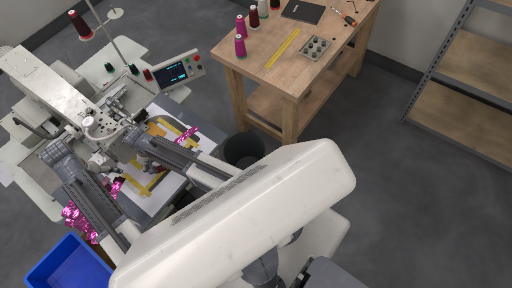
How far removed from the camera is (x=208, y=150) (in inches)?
53.78

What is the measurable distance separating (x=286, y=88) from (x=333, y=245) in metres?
0.81

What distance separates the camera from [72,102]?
1216 mm

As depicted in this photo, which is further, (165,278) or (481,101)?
(481,101)

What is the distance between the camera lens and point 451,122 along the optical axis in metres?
2.14

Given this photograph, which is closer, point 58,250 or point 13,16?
point 58,250

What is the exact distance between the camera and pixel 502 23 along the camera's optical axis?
1773 millimetres

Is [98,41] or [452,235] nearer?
[452,235]

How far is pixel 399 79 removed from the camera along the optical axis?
97.17 inches

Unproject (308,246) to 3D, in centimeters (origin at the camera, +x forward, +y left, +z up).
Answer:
(91.4, -15.2, -29.6)

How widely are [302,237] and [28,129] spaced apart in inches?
46.24

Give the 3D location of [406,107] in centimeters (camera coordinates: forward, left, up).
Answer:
(211.8, -100.9, 24.5)

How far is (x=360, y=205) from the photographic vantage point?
2.01 m

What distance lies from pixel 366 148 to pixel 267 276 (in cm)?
197.3

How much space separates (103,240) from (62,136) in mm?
875

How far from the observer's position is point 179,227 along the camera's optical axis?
26.2 centimetres

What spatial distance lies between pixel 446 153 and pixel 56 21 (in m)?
3.49

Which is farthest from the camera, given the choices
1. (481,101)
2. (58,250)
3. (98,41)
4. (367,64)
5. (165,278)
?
(98,41)

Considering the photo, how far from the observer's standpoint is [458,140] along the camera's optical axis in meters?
2.07

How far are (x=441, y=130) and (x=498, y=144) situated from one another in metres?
0.34

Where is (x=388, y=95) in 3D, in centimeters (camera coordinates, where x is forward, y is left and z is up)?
(240.3, -100.7, 36.9)

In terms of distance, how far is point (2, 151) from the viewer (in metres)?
1.53

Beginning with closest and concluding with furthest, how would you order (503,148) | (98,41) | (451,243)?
(451,243), (503,148), (98,41)
